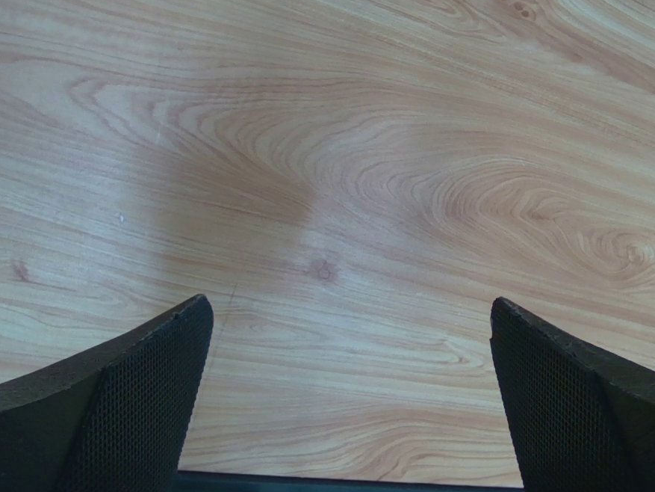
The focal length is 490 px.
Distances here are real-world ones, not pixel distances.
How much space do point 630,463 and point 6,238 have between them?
0.228 metres

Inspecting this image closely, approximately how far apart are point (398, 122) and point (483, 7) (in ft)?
0.235

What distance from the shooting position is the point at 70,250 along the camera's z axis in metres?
0.214

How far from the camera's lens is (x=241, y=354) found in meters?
0.243

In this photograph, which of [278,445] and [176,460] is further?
[278,445]

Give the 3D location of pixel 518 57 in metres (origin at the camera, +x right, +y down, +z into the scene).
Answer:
(0.099, -0.098, 0.246)

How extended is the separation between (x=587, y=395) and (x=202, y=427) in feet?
0.673

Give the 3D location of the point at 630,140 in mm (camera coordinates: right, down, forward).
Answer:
(178, -62, 274)

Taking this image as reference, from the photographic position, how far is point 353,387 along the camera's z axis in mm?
263

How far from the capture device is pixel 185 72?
0.210 metres

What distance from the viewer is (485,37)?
0.240 m

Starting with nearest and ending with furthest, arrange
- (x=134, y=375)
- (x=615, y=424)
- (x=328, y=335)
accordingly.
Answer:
(x=615, y=424) → (x=134, y=375) → (x=328, y=335)

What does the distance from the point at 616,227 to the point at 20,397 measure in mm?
308

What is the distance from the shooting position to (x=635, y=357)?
0.311 metres

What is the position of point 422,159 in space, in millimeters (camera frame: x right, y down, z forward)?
(48, -44, 245)

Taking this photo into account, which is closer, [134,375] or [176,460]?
[134,375]

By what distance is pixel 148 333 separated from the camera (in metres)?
0.111

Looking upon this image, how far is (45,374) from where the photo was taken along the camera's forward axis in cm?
9.0

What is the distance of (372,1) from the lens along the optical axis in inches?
8.75

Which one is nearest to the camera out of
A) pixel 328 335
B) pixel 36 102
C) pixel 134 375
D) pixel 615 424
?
pixel 615 424

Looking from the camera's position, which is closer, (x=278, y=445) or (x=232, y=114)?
(x=232, y=114)

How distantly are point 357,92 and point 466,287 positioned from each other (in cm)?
12.1

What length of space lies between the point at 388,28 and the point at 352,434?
21.2 cm
